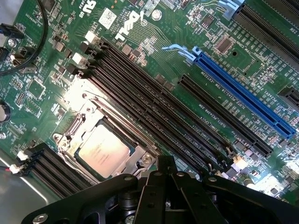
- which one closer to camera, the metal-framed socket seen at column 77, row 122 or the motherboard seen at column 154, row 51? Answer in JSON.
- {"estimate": "motherboard"}
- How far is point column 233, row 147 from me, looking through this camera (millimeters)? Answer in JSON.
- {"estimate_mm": 148}
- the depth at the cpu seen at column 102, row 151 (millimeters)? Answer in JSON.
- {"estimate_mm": 170}
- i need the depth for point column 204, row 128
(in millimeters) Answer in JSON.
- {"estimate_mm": 150}
